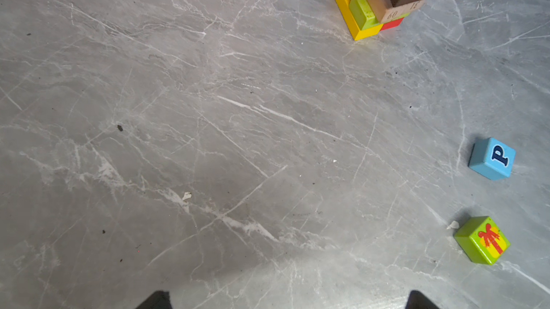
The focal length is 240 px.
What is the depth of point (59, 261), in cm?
18.9
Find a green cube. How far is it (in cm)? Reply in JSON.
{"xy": [481, 238], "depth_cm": 21.3}
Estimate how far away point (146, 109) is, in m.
0.22
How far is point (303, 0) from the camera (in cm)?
27.1
